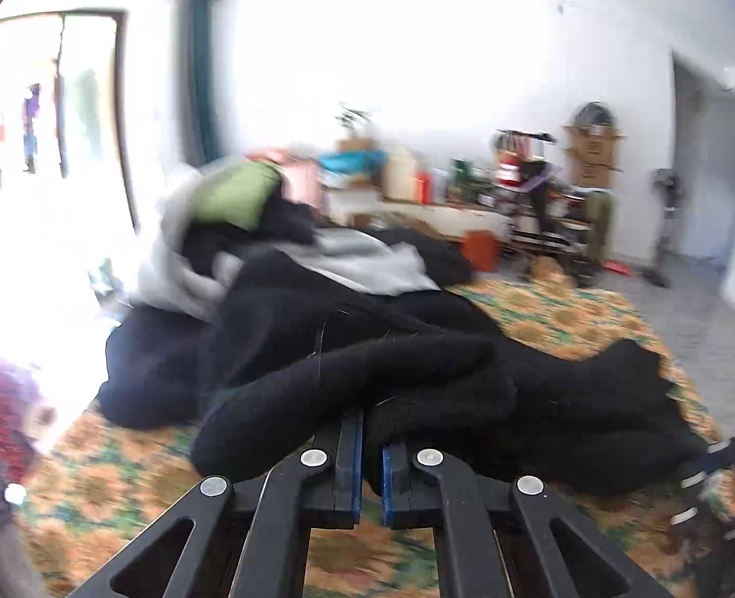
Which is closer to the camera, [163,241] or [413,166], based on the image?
[163,241]

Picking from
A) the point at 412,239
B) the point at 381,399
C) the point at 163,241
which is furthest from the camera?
the point at 412,239

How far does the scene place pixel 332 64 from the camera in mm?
2089

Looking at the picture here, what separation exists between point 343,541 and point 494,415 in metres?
0.185

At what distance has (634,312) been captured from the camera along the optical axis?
456mm

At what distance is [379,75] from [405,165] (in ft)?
2.717

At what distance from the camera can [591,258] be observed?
2.097 meters

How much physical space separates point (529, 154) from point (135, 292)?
2085 mm

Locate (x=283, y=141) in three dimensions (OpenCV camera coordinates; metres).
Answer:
(-0.724, -1.361, 2.471)

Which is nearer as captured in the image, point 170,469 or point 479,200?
point 170,469

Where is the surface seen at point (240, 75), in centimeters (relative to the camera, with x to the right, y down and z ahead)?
(-113.1, -201.1, 219.5)

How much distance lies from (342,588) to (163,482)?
19.0 centimetres

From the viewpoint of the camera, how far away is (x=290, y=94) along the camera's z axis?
225.9 cm

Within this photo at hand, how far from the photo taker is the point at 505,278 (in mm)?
2018

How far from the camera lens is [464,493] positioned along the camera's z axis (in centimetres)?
5.9

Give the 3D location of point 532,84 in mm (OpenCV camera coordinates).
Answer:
(1292, -1713, 1873)

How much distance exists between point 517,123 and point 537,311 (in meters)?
2.315

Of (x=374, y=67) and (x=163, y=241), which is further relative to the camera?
(x=374, y=67)

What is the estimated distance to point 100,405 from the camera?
0.262m

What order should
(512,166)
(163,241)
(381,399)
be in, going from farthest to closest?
(512,166) > (163,241) > (381,399)

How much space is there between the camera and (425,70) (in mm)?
2007

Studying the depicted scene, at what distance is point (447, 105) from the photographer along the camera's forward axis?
2122 mm

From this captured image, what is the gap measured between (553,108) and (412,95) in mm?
1156
